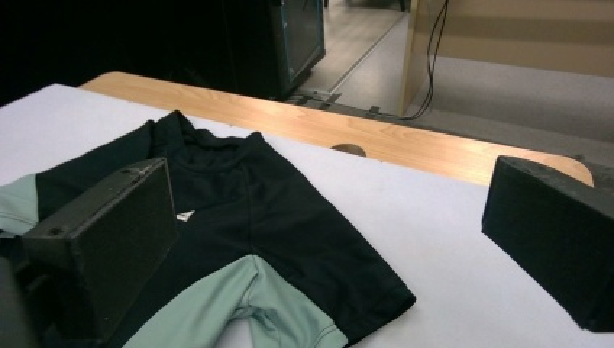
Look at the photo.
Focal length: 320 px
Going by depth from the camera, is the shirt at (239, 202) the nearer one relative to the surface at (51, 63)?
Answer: yes
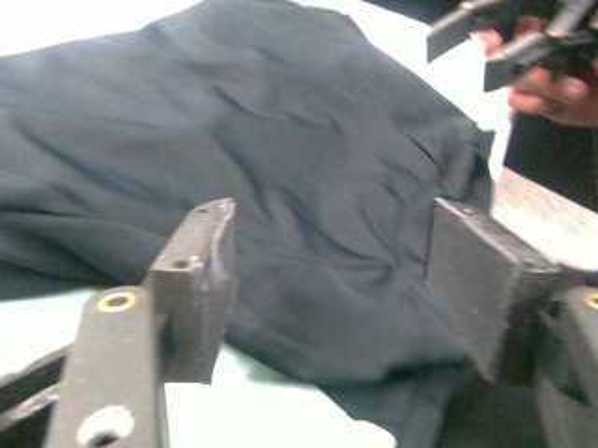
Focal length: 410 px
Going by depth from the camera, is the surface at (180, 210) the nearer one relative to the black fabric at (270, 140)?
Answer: yes
